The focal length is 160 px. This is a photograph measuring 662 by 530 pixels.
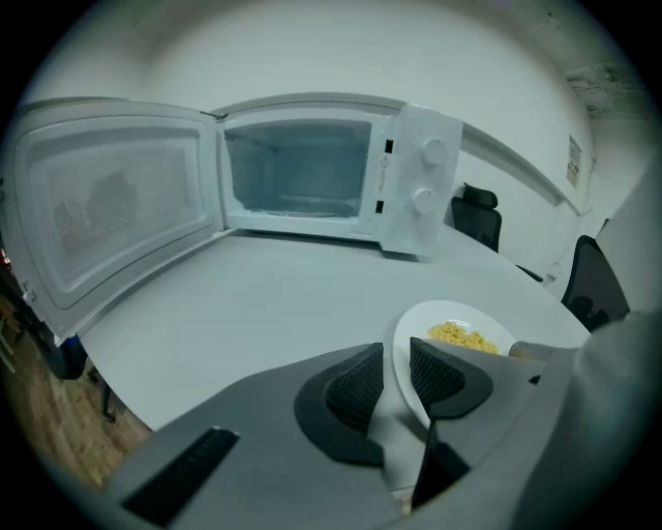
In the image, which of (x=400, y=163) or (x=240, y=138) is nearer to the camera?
(x=400, y=163)

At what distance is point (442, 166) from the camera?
0.194 metres

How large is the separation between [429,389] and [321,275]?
18.1 cm

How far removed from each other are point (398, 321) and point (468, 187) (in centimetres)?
144.1

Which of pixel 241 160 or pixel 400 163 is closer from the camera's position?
pixel 400 163

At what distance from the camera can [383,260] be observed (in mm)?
281

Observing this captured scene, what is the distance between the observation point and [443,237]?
48.7cm

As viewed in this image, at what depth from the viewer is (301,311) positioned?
16.1 centimetres

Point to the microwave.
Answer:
(300,166)

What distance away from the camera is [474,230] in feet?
3.188

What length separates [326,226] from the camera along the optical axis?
11.98 inches

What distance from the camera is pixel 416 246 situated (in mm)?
269

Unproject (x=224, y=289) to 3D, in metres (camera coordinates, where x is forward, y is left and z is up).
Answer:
(0.176, 0.141, -0.033)

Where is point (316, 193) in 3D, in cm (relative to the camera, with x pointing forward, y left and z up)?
(51.8, 6.6, 24.7)

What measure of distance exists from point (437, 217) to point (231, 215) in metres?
0.415

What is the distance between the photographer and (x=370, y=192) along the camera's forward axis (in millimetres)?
264

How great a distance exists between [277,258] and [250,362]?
0.180m

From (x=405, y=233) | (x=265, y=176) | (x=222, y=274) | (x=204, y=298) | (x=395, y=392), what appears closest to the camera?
(x=395, y=392)
